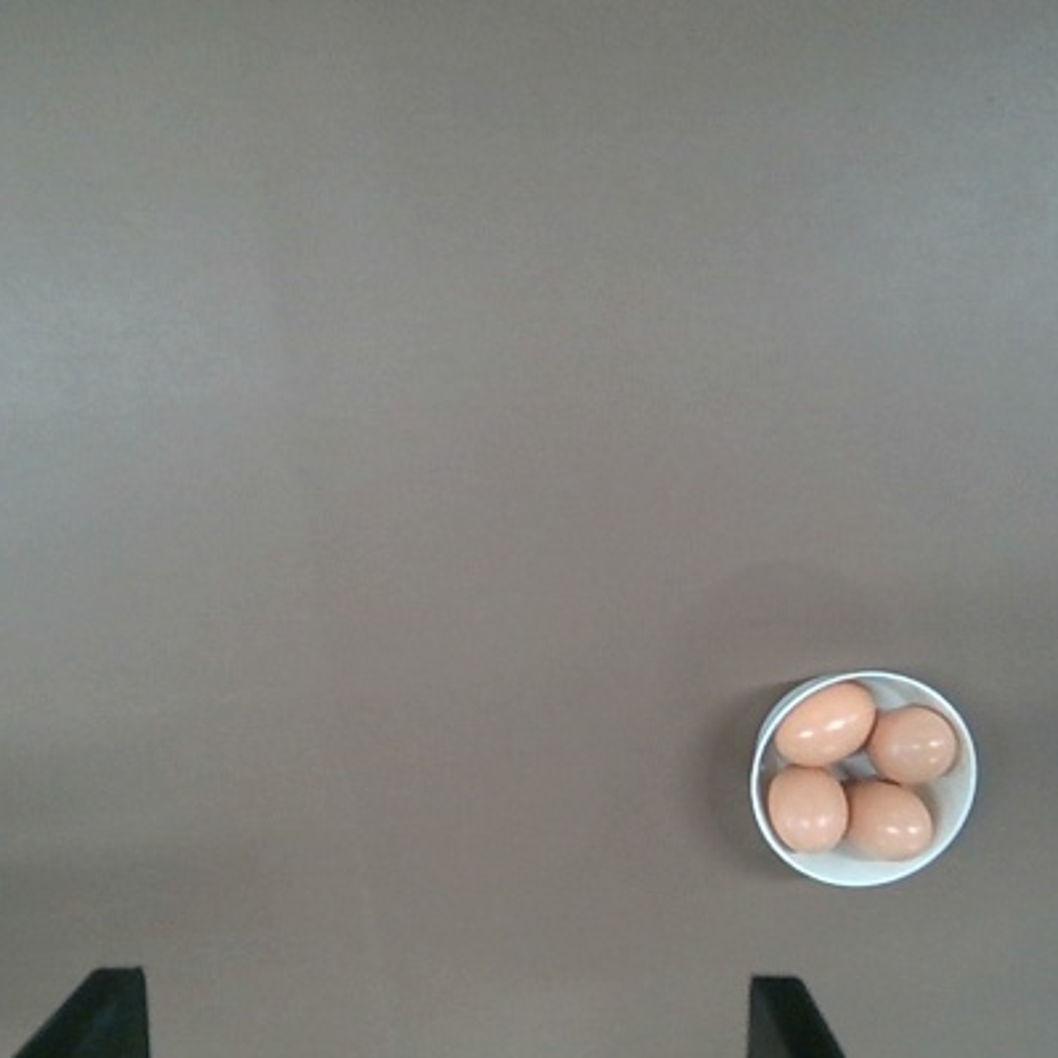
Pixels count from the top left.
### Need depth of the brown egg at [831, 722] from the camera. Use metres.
0.537 metres.

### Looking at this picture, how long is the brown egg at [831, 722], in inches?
2.2 inches.

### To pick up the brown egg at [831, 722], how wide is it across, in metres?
0.033 metres.

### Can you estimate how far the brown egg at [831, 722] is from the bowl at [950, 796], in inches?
2.9 inches.

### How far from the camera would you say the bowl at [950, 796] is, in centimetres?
53.8 centimetres.

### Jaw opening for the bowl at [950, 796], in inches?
4.6 inches.

